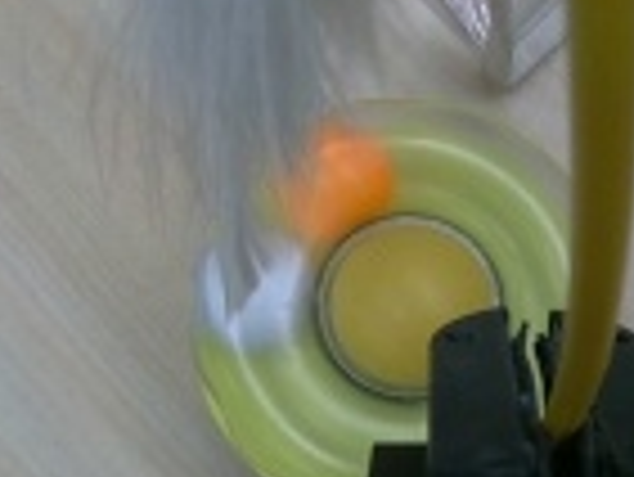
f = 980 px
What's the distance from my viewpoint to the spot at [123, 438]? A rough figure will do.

Approximately 0.24 meters.

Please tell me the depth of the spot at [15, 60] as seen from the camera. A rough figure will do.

Approximately 0.26 meters.

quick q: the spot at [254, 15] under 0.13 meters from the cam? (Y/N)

N.

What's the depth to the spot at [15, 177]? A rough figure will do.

Approximately 0.25 meters.

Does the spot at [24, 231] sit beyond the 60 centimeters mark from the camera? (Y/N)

N.

